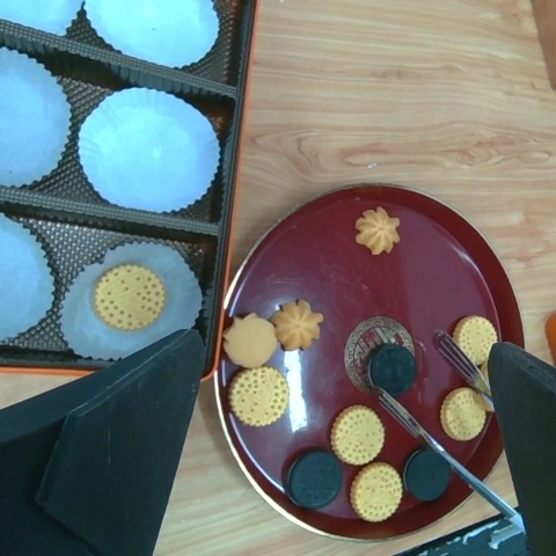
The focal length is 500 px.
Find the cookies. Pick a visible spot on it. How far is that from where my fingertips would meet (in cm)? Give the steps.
Where the fingertips would meet: pixel (342, 345), depth ~ 14.9 cm
Cookies: pixel (358, 436), depth ~ 42.2 cm
Forward = object depth - fingertip depth = 42.2 - 14.9 = 27.3 cm
Right of the fingertips ~ 1.2 cm
Down from the fingertips ~ 11.0 cm
Straight-line distance = sqrt(forward**2 + right**2 + down**2) = sqrt(27.3**2 + 1.2**2 + 11.0**2) = 29.5 cm
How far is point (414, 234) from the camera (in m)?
0.47
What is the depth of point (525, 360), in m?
0.12
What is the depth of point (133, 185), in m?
0.36
